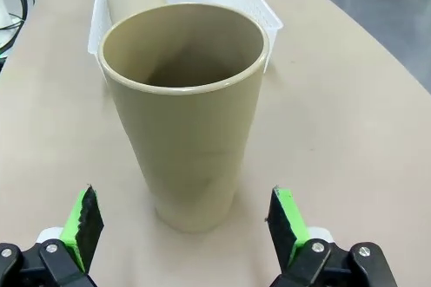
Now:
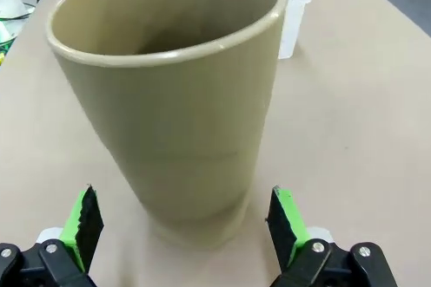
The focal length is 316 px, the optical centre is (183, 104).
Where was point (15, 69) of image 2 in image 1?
[14, 80]
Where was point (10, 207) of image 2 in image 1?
[25, 205]
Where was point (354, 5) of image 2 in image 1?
[321, 24]
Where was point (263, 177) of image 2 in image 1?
[243, 173]
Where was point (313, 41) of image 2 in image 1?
[283, 57]
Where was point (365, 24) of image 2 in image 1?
[330, 42]
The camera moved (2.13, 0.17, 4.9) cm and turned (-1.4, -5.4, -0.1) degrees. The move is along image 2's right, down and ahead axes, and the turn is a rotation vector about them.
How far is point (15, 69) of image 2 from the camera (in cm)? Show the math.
In image 1: (14, 80)
Lens distortion: too large to triangulate
Estimated depth ~ 38.0 cm
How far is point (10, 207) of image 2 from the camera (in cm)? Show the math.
In image 1: (25, 205)
Lens distortion: too large to triangulate
Estimated depth ~ 22.7 cm
